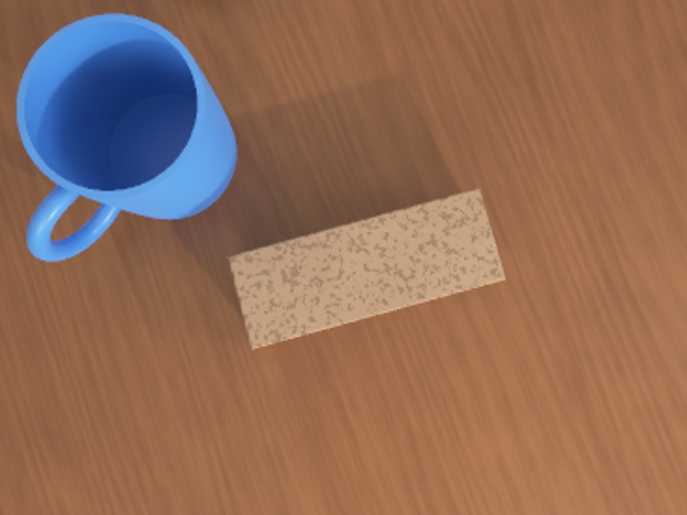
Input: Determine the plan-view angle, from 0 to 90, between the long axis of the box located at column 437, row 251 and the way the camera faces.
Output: 76°
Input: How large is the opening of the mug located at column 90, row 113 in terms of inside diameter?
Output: 7.4 cm
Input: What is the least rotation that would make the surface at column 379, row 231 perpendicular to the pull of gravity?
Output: 0°
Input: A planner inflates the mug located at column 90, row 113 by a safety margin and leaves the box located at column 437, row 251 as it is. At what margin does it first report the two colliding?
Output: 3.4 cm
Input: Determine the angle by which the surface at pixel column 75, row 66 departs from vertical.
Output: 0°
